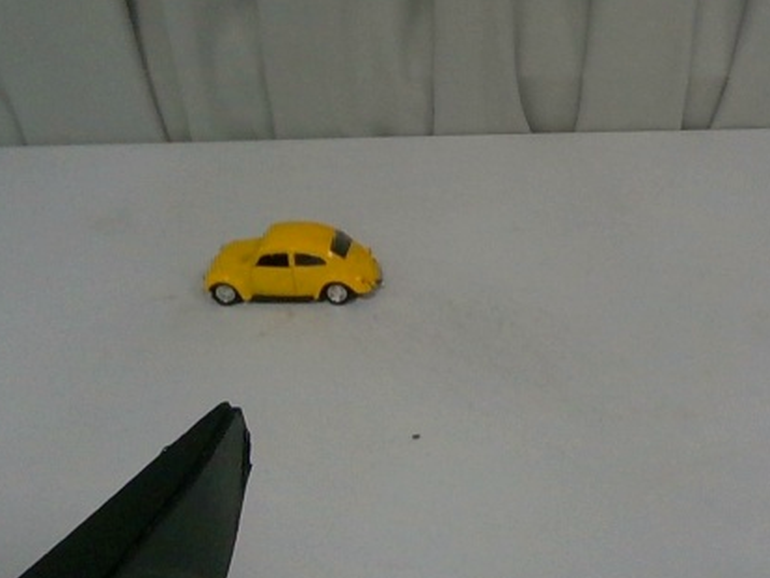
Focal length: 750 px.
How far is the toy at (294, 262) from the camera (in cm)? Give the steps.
True size ≈ 11.3 cm
Endpoints: (213, 264), (377, 261)
Size in pixels = sqrt((377 - 213)^2 + (264 - 261)^2) = 164 px
Depth = focal length * true size / size in pixels = 750 * 11.3 / 164 = 51.7 cm
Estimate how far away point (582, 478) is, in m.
0.41
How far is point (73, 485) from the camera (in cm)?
40.9
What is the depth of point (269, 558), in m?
0.37
